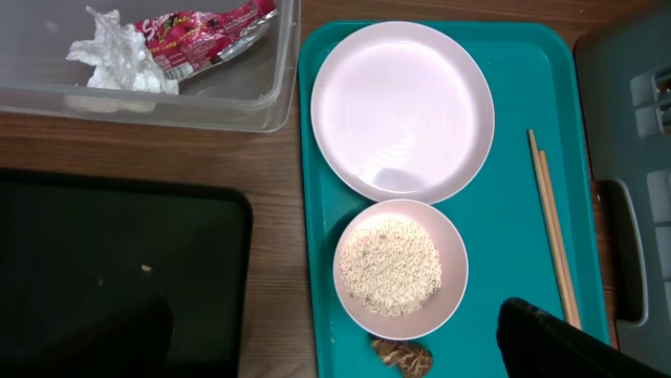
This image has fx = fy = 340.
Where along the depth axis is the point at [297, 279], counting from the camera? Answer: That's 0.329 meters.
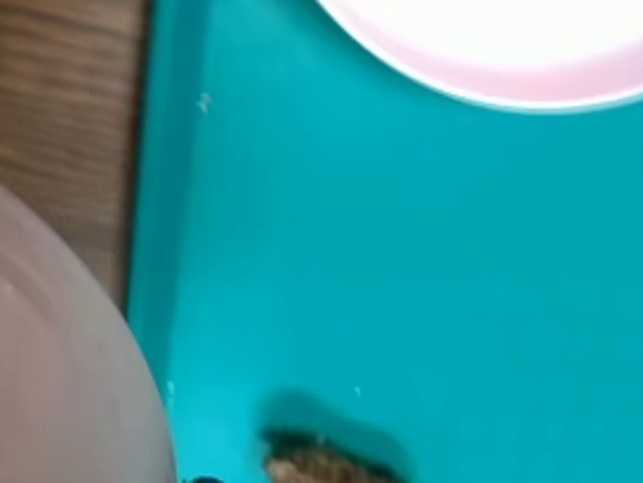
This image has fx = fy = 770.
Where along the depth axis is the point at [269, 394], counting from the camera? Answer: That's 0.269 meters.
